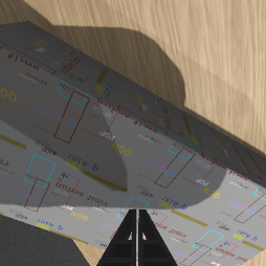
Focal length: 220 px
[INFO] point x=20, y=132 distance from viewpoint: 4.3 in
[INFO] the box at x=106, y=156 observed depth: 4.4 in
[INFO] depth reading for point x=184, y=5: 5.0 in
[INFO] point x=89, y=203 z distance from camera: 5.1 in
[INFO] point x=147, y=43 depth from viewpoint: 5.4 in
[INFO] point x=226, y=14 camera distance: 5.0 in
